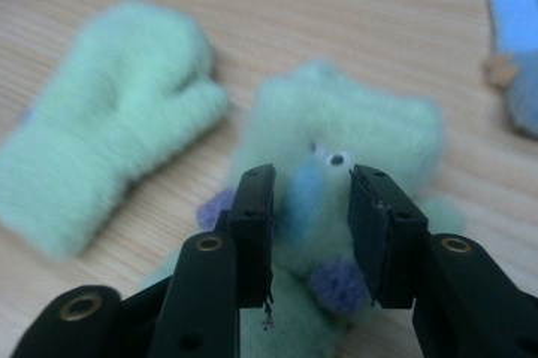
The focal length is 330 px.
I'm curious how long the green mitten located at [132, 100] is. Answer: Approximately 10.4 cm.
